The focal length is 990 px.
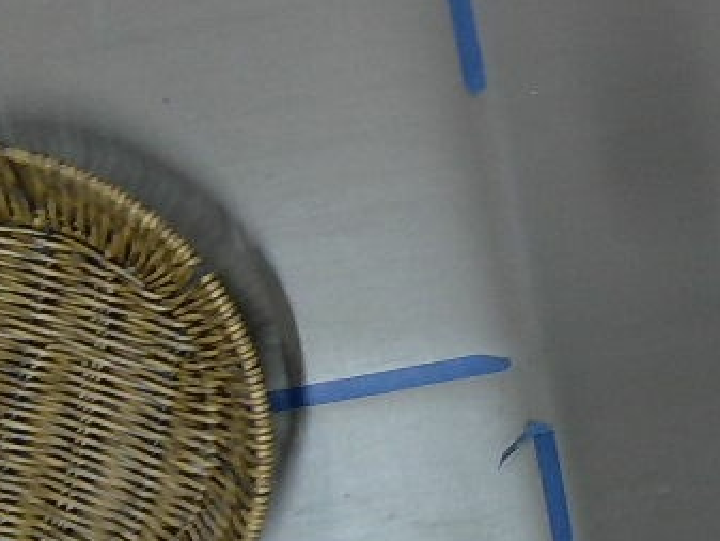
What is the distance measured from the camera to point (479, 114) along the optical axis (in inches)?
17.61

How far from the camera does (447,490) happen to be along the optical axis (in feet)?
1.521

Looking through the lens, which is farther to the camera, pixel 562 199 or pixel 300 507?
pixel 300 507

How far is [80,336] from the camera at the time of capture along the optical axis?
47.5 centimetres

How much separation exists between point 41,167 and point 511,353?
22.3 centimetres

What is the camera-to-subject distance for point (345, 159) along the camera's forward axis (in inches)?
17.99

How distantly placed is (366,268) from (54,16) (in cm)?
17.9

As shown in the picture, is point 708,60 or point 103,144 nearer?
point 708,60

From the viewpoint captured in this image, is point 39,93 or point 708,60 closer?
point 708,60

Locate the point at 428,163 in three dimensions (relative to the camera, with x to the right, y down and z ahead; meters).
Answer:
(0.031, -0.049, 0.452)

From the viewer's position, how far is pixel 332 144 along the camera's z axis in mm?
457

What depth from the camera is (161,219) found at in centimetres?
45.6

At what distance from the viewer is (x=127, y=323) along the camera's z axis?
470mm

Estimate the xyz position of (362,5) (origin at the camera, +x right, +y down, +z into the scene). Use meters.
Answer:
(0.002, -0.119, 0.451)

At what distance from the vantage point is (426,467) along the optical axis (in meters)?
0.464

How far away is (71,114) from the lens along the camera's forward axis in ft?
1.551

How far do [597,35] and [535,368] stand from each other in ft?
0.507

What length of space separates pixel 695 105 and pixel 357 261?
16.9 cm

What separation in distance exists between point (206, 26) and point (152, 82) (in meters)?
0.035

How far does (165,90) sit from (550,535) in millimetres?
272

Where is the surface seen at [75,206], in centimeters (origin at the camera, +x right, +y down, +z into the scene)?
(-12.4, -2.8, 46.1)
